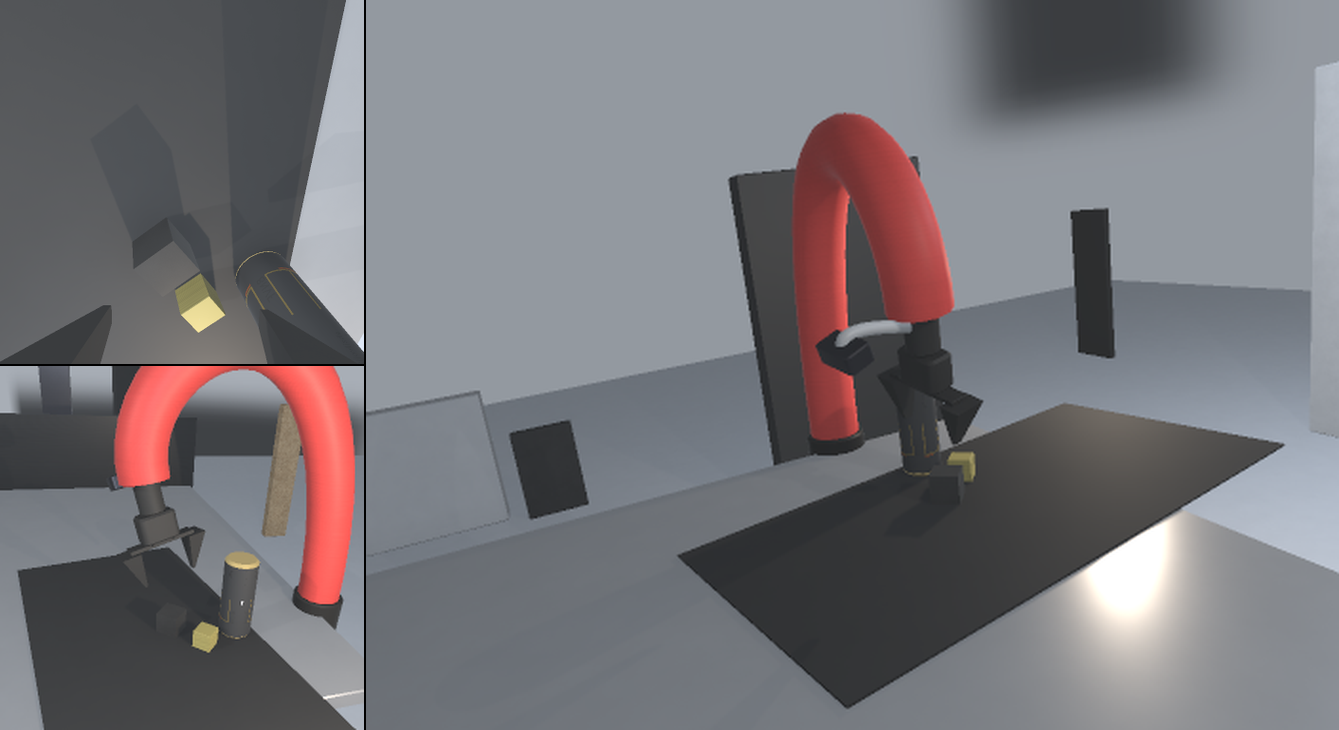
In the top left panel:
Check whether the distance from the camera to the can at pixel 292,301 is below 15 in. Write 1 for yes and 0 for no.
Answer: 1
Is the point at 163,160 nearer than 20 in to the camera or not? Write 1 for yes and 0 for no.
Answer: 1
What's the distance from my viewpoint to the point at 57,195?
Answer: 8.2 in
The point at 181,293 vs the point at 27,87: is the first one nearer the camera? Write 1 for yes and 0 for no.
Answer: 0
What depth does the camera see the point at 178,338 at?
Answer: 11.3 in
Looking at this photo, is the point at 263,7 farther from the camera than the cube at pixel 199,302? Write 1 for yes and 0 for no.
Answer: 0
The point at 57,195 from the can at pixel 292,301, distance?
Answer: 7.5 in
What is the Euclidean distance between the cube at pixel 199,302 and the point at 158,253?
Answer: 2.7 in
